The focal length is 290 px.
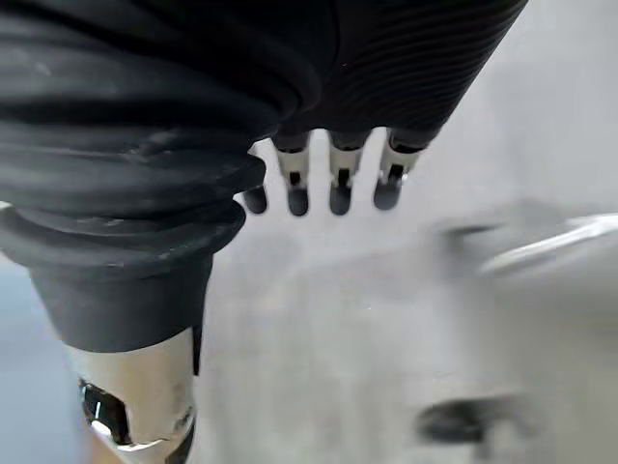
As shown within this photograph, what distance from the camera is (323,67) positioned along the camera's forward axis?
6.3cm

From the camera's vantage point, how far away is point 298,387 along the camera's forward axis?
666 mm

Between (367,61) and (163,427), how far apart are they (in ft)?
0.318

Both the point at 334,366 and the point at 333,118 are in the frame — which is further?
the point at 334,366

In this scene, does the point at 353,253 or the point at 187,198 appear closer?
the point at 187,198

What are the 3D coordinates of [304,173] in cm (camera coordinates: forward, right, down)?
(13.8, 0.1, -3.4)

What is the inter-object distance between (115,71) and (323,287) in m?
0.617

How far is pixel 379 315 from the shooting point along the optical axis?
1.981 feet

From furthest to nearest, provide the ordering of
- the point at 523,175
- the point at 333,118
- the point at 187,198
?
the point at 523,175 > the point at 333,118 > the point at 187,198

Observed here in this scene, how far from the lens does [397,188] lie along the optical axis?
0.502 feet

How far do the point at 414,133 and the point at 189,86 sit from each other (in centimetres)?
7.8

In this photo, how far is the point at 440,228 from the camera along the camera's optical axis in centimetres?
56.0

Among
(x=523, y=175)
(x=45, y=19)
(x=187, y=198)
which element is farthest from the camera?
(x=523, y=175)

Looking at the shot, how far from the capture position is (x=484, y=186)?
0.534 metres

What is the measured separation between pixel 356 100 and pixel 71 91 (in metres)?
0.065

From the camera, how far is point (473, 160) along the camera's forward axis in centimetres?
53.8

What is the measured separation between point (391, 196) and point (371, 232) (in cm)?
45.3

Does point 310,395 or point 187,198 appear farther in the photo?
point 310,395

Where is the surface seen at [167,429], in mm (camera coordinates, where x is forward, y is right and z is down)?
(70, -32, 44)

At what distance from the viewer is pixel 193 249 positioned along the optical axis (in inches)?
2.23

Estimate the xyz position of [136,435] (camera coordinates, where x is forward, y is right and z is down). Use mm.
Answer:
(66, -37, 43)

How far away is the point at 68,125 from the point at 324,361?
2.185 ft

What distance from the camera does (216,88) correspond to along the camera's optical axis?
0.160 ft
